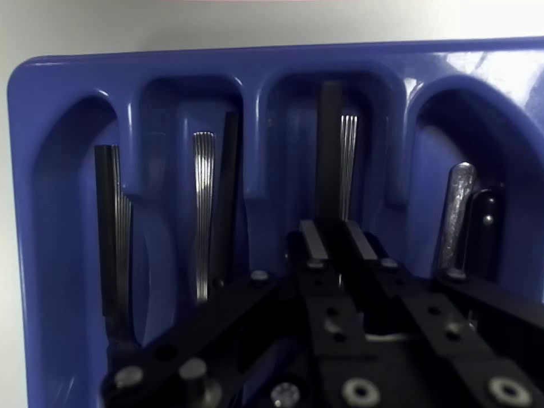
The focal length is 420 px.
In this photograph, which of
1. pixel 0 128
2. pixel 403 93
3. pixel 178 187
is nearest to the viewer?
pixel 403 93

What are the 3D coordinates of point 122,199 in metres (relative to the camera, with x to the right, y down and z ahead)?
(-0.094, -0.003, 0.257)

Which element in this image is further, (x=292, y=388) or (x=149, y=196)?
(x=149, y=196)

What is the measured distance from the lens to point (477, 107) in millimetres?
185

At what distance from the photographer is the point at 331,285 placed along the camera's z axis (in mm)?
116

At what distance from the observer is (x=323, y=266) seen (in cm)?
12.7

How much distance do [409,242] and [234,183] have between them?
0.103 metres

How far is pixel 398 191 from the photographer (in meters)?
0.191

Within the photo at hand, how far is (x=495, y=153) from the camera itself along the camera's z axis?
20.1cm

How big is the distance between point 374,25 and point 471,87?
3.06 inches

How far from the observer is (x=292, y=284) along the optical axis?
4.98 inches

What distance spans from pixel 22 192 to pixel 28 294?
0.197 feet

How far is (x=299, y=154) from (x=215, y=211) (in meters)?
0.062

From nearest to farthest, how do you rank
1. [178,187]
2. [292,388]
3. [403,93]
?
[292,388] → [403,93] → [178,187]

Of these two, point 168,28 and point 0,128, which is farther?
point 0,128

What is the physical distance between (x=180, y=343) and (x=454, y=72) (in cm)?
15.6

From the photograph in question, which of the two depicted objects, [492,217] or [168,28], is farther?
[168,28]

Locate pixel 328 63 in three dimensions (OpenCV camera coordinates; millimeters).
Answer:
(25, -63, 188)

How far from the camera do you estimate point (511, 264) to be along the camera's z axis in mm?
205

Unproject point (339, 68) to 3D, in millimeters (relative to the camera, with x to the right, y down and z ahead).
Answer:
(30, -61, 188)

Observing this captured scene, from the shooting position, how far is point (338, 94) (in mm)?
170

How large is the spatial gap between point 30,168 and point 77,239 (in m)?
0.056

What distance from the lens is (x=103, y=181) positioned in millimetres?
256
